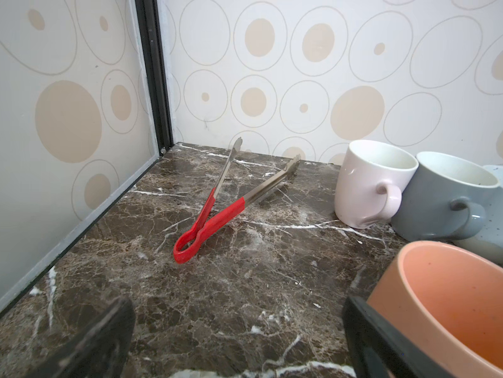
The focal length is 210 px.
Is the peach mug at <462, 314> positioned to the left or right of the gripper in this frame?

Right.

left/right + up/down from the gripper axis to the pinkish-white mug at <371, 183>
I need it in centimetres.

16.4 cm to the right, then 2.2 cm down.

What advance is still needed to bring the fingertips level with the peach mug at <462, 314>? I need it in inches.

1.8 in.

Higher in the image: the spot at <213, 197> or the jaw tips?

The spot at <213, 197>.

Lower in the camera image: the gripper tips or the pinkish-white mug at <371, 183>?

The gripper tips.

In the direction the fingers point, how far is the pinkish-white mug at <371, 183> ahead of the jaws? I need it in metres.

0.169 m.

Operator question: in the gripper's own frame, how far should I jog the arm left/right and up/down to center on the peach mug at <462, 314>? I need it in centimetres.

18.3 cm to the right, then 7.4 cm down.

